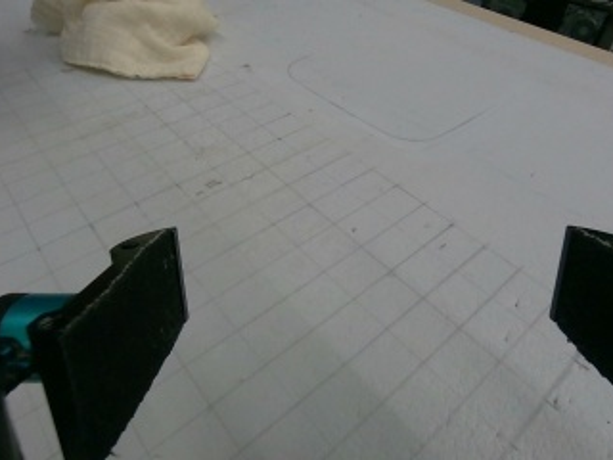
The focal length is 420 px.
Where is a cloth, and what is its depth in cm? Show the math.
Location: (133, 35)
Edges: (60, 40), (207, 40)
Apparent size = 207 - 60 = 147 px
Actual size ≈ 11.3 cm
Depth = focal length * actual size / apparent size = 420 * 11.3 / 147 = 32.3 cm
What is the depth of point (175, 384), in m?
0.152
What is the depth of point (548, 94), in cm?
31.3
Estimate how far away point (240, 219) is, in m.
0.212
